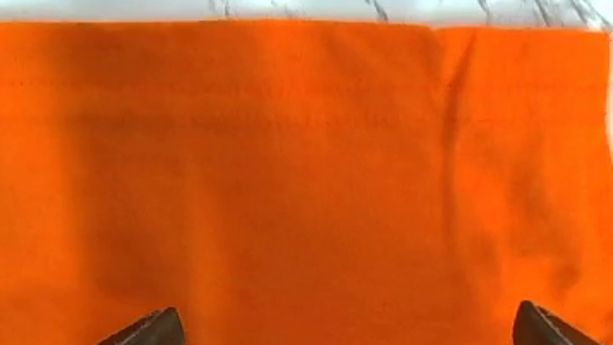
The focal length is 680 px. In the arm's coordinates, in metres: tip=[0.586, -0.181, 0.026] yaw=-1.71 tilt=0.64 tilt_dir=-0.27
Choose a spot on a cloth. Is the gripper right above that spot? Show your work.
Cloth: pixel (347, 198)
Spot straight below the gripper: (340, 308)
Offset right in the picture ≈ 0.001 m
Offset up in the picture ≈ 0.026 m
Picture right, in the arm's axes = (cos(yaw), sin(yaw)) = (cos(-1.71), sin(-1.71)) = (-0.139, -0.990)
Picture up, in the arm's axes = (-sin(yaw), cos(yaw)) = (0.990, -0.139)
Move = offset right · picture right + offset up · picture up = 0.001 · (-0.139, -0.990) + 0.026 · (0.990, -0.139) = (0.026, -0.005) m
New position = tip + move = (0.586, -0.181) + (0.026, -0.005) = (0.612, -0.186) m
Distance to move = √(0.026² + (-0.005)²) = 0.026 m
Lined up (within 0.02 m)? 0.026 ≥ 0.02, so no
